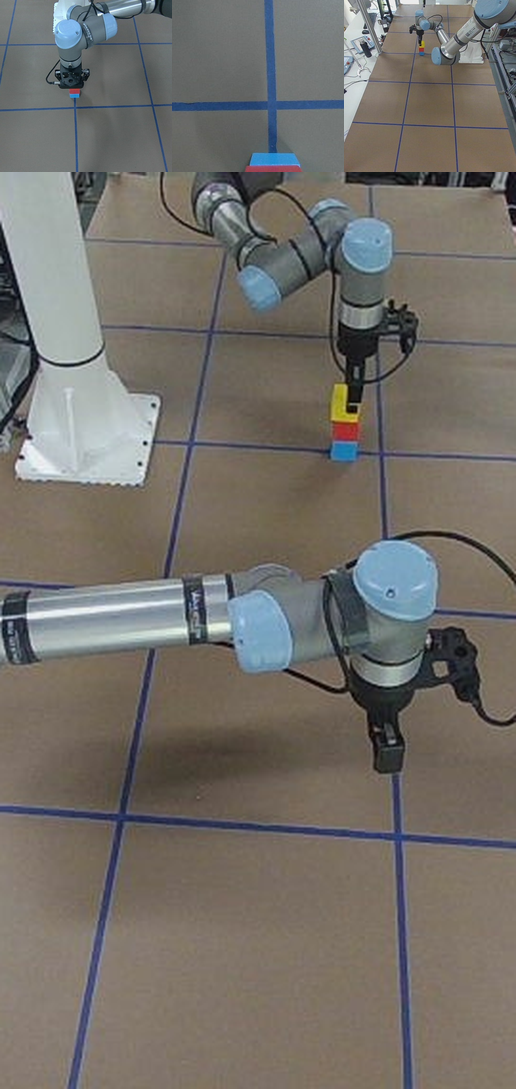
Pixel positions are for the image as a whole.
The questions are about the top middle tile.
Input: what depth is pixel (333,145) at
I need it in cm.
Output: 26.9 cm.
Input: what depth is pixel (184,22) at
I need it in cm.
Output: 28.4 cm.
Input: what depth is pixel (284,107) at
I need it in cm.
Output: 27.4 cm.
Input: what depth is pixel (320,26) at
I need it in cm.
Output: 27.6 cm.
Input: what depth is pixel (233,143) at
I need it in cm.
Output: 27.4 cm.
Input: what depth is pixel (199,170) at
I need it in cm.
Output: 27.4 cm.
